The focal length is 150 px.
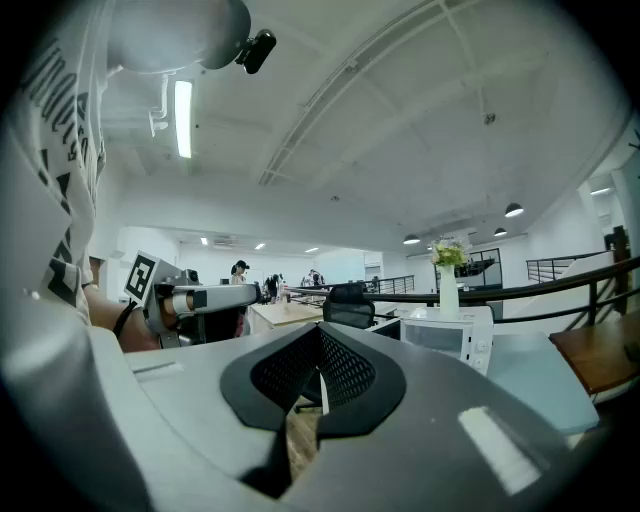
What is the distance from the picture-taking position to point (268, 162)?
258.0 cm

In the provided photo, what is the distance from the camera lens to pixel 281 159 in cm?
259.1

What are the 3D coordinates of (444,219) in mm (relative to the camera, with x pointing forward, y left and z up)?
(4960, -4925, 1255)

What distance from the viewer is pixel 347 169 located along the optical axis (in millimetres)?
3152

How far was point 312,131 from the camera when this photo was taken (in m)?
2.177

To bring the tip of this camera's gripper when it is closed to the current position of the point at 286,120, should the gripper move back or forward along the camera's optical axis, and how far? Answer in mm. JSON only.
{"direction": "forward", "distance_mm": 1640}

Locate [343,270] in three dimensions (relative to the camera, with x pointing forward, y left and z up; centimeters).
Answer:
(547.4, -83.5, -71.8)

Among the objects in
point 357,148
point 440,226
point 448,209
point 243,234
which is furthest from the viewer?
point 440,226

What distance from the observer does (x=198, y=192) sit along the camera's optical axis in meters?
2.618

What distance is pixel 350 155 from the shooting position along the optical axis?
2749mm

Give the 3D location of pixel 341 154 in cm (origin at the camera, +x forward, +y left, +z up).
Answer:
(273.2, -41.8, 195.1)

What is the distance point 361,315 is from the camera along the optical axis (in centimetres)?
121.5

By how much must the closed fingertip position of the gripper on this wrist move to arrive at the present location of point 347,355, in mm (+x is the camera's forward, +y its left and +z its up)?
(-31, -22, -7)

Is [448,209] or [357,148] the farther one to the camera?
[448,209]

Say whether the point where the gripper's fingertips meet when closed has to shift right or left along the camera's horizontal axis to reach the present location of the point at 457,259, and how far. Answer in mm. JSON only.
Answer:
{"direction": "right", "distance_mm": 641}

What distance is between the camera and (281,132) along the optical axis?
6.408 feet

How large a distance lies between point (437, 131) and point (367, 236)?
333.8 centimetres

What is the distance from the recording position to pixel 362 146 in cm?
250.3

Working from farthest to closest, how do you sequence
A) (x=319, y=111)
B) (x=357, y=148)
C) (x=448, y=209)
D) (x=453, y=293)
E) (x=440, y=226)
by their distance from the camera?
(x=440, y=226) → (x=448, y=209) → (x=357, y=148) → (x=319, y=111) → (x=453, y=293)

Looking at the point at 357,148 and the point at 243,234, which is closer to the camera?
the point at 357,148

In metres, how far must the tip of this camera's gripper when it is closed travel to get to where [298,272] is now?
5.382

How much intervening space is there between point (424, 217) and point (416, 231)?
0.913 meters

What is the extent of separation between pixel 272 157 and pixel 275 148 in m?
0.238

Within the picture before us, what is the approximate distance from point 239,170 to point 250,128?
113.7 cm

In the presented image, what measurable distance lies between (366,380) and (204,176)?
408.2cm

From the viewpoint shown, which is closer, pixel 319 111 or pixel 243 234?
pixel 319 111

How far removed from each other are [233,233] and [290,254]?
2.627 metres
